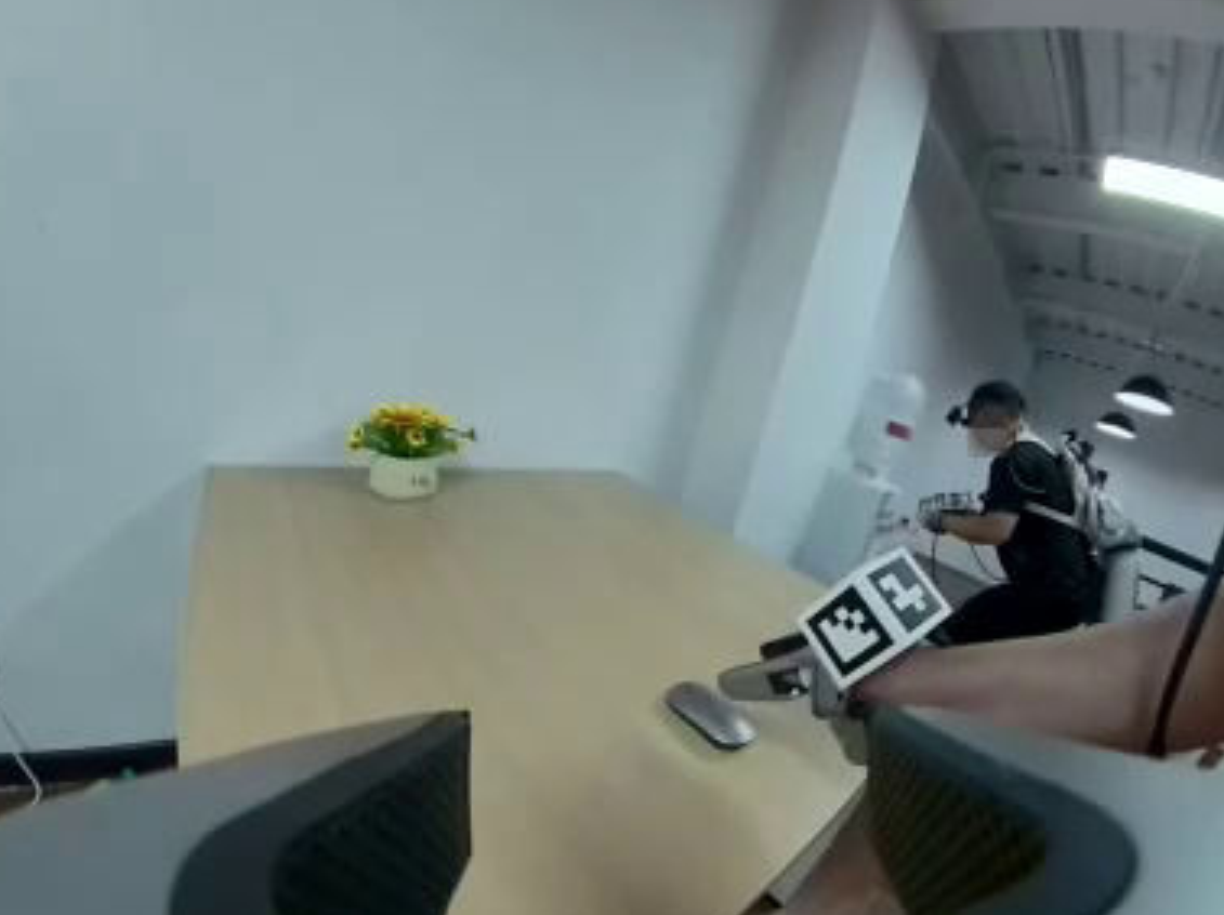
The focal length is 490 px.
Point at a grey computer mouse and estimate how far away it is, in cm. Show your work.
Position in the image: (699, 702)
Opposite edges: (677, 685), (745, 741)
Span in pixels = sqrt((745 - 677)^2 + (741 - 685)^2) = 88 px
Physical span: about 9.4 cm
Depth = focal length * physical span / span in pixels = 490 * 9.4 / 88 = 52.3 cm
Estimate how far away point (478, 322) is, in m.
0.98
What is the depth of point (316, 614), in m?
0.47
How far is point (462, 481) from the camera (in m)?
1.00
